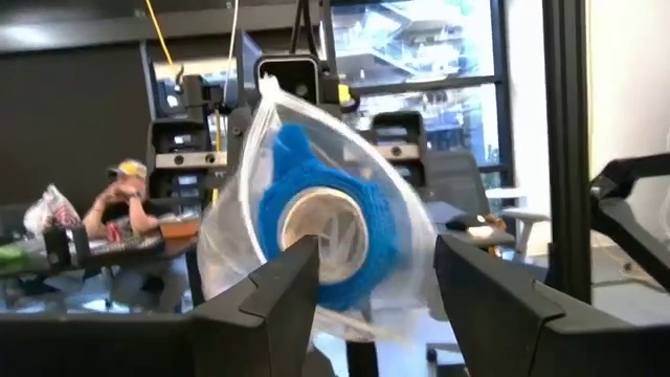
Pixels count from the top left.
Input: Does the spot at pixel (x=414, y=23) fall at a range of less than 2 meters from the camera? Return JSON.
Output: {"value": false}
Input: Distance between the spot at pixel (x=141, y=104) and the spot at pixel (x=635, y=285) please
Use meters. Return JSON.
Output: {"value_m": 3.94}
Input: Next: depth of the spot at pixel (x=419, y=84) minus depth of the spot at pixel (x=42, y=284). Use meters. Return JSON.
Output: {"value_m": 0.85}
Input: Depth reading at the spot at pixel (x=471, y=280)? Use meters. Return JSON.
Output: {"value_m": 0.08}
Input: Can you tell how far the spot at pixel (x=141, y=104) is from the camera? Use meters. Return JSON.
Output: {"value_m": 2.78}
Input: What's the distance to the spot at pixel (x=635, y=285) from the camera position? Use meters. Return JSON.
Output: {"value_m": 2.29}
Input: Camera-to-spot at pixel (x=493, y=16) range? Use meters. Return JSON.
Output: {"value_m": 3.20}
